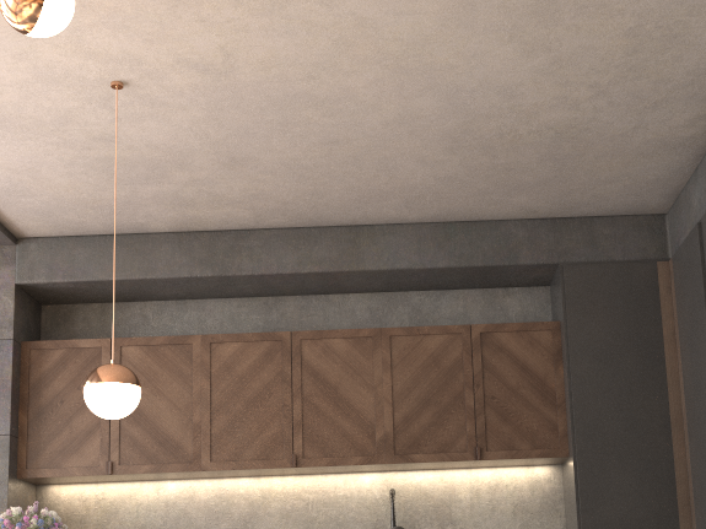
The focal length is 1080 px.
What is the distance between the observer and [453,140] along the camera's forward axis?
574cm

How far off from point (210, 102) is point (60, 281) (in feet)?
7.04

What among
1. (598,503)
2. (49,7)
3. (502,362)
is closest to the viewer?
(49,7)

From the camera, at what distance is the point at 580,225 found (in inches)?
269

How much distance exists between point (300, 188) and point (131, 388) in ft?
6.79

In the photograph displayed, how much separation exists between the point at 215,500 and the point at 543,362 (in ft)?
7.44

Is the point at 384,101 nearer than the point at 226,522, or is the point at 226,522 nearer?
the point at 384,101

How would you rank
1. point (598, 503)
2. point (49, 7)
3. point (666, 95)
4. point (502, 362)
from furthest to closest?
1. point (502, 362)
2. point (598, 503)
3. point (666, 95)
4. point (49, 7)

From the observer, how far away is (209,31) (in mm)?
4683

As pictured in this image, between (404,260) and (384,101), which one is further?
(404,260)

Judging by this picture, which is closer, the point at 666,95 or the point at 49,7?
the point at 49,7

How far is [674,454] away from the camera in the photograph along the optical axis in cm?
632

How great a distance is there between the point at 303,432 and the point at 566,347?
1701 mm

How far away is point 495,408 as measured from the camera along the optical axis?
663 centimetres

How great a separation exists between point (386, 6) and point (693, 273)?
265 centimetres

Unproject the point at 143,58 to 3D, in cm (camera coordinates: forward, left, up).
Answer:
(489, 90, 88)

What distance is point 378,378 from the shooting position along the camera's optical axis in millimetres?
6727

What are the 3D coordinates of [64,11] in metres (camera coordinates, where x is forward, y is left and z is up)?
(2.93, 0.74, 0.64)

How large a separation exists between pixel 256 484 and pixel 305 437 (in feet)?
1.80

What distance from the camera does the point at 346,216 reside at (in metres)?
6.76

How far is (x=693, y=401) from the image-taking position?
6163 mm

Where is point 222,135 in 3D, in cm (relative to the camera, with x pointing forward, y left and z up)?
(564, 65, 64)

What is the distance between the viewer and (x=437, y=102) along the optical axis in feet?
17.5
